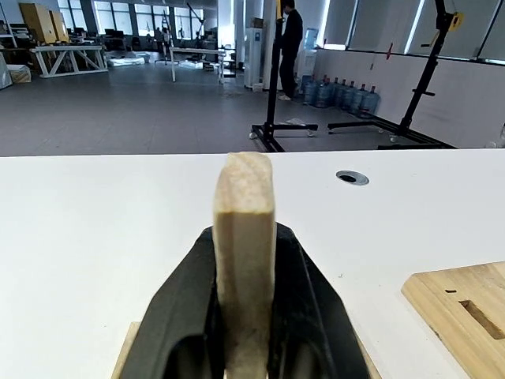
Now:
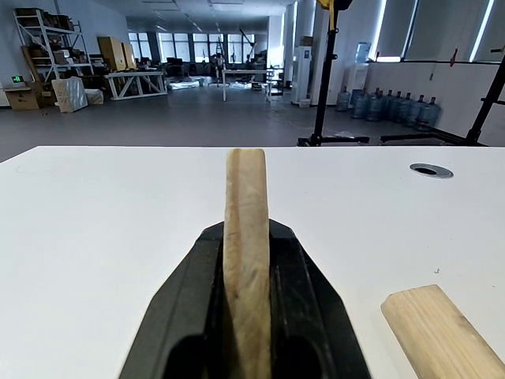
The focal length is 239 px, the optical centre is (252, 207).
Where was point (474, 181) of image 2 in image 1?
[383, 186]
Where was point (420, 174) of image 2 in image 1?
[343, 182]
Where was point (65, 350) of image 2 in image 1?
out of view
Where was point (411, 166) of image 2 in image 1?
[337, 174]
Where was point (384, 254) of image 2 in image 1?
hidden
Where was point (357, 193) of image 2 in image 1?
[292, 203]
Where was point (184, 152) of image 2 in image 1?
[133, 162]
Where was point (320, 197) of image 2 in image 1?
hidden
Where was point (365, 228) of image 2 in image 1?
hidden
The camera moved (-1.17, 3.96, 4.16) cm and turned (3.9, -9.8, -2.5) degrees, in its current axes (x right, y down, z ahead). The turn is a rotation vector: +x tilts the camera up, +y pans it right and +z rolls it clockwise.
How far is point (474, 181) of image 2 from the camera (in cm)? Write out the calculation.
Same point in image 1: (383, 186)
Lens distortion: small
With the camera's turn undone = (383, 186) rotated by (-3.9, 9.8, 2.5) degrees = (442, 208)
Shift in x = 442 − 474 = -32 px
Pixels from centre = 442 − 252 = 190 px
Depth = (focal length × move right − pixels from centre × move ahead) ÷ shift = (239 × (-1.17) − 190 × 4.16) ÷ (-32) = (-279.63 − 790.4) ÷ (-32) = -1070.03 ÷ (-32) = 33.4 cm
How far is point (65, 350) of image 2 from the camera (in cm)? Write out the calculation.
Same point in image 1: out of view, so can't triangulate
Depth by eye ≈ 13.5 cm
